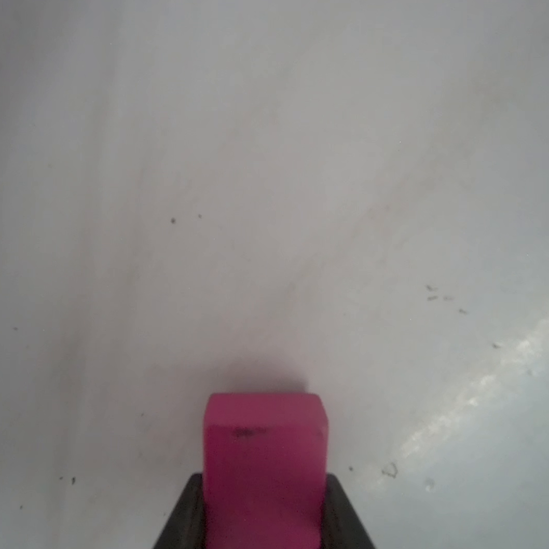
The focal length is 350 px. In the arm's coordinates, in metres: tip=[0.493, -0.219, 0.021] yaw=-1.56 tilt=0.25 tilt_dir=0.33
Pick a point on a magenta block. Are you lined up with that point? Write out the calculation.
Magenta block: at (263, 437)
Where the gripper would land: (263, 495)
Offset right in the picture ≈ 0.001 m
Offset up in the picture ≈ 0.025 m
Picture right, in the arm's axes = (cos(yaw), sin(yaw)) = (cos(-1.56), sin(-1.56)) = (0.011, -1.000)
Picture up, in the arm's axes = (-sin(yaw), cos(yaw)) = (1.000, 0.011)
Move = offset right × picture right + offset up × picture up = 0.001 × (0.011, -1.000) + 0.025 × (1.000, 0.011) = (0.025, -0.001) m
New position = tip + move = (0.493, -0.219) + (0.025, -0.001) = (0.518, -0.220) m
Length of the move = √(0.025² + (-0.001)²) = 0.025 m
Lined up (within 0.02 m)? 0.025 ≥ 0.02, so no
